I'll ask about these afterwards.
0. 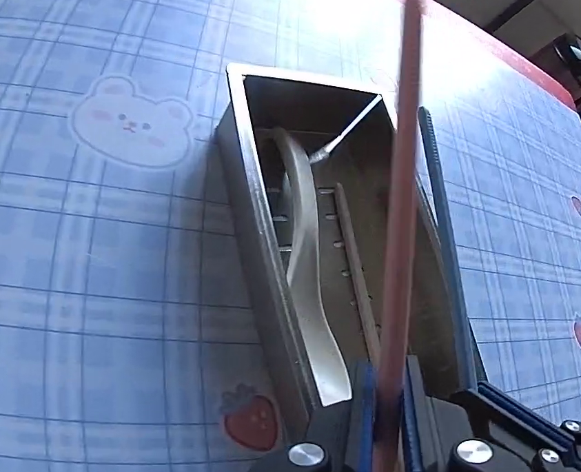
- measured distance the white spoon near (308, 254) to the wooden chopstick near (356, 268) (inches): 1.6
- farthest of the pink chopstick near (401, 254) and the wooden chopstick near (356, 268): wooden chopstick
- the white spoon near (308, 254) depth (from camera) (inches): 7.8
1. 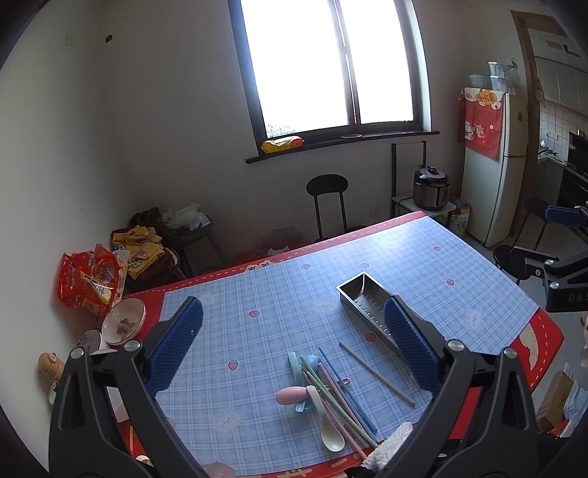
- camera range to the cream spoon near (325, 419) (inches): 12.0
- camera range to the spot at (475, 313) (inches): 16.6
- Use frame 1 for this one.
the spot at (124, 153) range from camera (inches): 40.3
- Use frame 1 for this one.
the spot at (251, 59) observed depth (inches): 40.8
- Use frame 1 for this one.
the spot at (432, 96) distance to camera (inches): 53.2
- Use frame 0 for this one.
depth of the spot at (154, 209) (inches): 7.6
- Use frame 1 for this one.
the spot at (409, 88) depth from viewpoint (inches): 56.1
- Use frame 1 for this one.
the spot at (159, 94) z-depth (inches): 37.1
